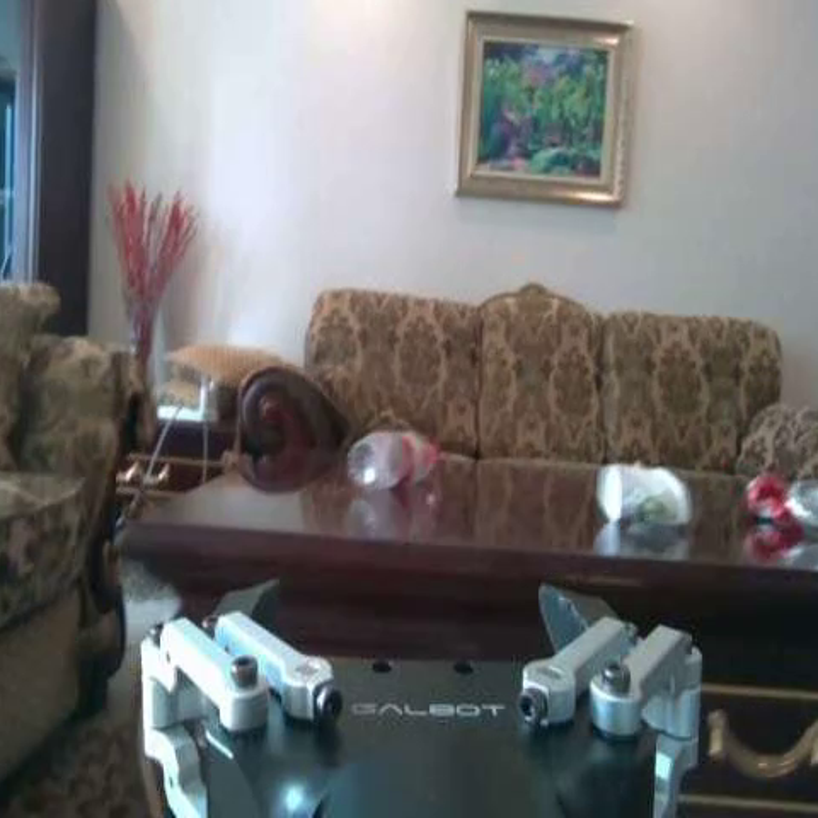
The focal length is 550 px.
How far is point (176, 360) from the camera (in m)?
2.286
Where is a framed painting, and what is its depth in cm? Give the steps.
Location: (542, 109)
Edges: (462, 103), (632, 115)
Apparent span = √((632 - 462)² + (115 - 103)²) = 170 px
Actual span ≈ 82.1 cm
Depth = focal length · actual span / apparent span = 550 · 82.1 / 170 = 265.6 cm
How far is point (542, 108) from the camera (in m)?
2.683
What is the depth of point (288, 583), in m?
0.559
